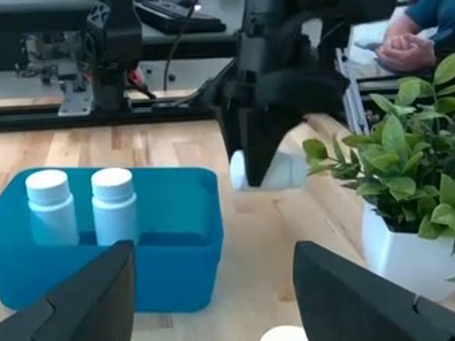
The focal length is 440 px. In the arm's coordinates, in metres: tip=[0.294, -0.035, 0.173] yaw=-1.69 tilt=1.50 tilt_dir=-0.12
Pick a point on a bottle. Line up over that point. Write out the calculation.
Bottle: pixel (114, 199)
Going straight down, the gripper lands: below the picture
Error right in the picture ≈ -0.065 m
Error up in the picture ≈ 0.245 m
Picture right, in the arm's axes = (cos(yaw), sin(yaw)) = (cos(-1.69), sin(-1.69)) = (-0.119, -0.993)
Picture up, in the arm's axes = (-sin(yaw), cos(yaw)) = (0.993, -0.119)
Move = error right * picture right + error up * picture up = -0.065 * (-0.119, -0.993) + 0.245 * (0.993, -0.119) = (0.251, 0.035) m
Goal = tip + move = (0.294, -0.035) + (0.251, 0.035) = (0.545, 0.000) m
Length of the move = sqrt(0.251^2 + 0.035^2) = 0.253 m
Already lined up (within 0.02 m)? 0.253 >= 0.02, so no
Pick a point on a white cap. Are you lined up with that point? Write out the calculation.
White cap: pixel (46, 184)
Going straight down, the gripper lands: below the picture
Error right in the picture ≈ -0.122 m
Error up in the picture ≈ 0.246 m
Picture right, in the arm's axes = (cos(yaw), sin(yaw)) = (cos(-1.69), sin(-1.69)) = (-0.119, -0.993)
Picture up, in the arm's axes = (-sin(yaw), cos(yaw)) = (0.993, -0.119)
Move = error right * picture right + error up * picture up = -0.122 * (-0.119, -0.993) + 0.246 * (0.993, -0.119) = (0.259, 0.092) m
Goal = tip + move = (0.294, -0.035) + (0.259, 0.092) = (0.553, 0.057) m
Length of the move = sqrt(0.259^2 + 0.092^2) = 0.275 m
Lined up (within 0.02 m)? 0.275 >= 0.02, so no
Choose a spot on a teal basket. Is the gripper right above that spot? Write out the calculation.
Teal basket: pixel (175, 199)
Going straight down, the gripper lands: below the picture
Error right in the picture ≈ -0.013 m
Error up in the picture ≈ 0.282 m
Picture right, in the arm's axes = (cos(yaw), sin(yaw)) = (cos(-1.69), sin(-1.69)) = (-0.119, -0.993)
Picture up, in the arm's axes = (-sin(yaw), cos(yaw)) = (0.993, -0.119)
Move = error right * picture right + error up * picture up = -0.013 * (-0.119, -0.993) + 0.282 * (0.993, -0.119) = (0.282, -0.021) m
Goal = tip + move = (0.294, -0.035) + (0.282, -0.021) = (0.576, -0.056) m
Length of the move = sqrt(0.282^2 + (-0.021)^2) = 0.283 m
Lined up (within 0.02 m)? 0.283 >= 0.02, so no
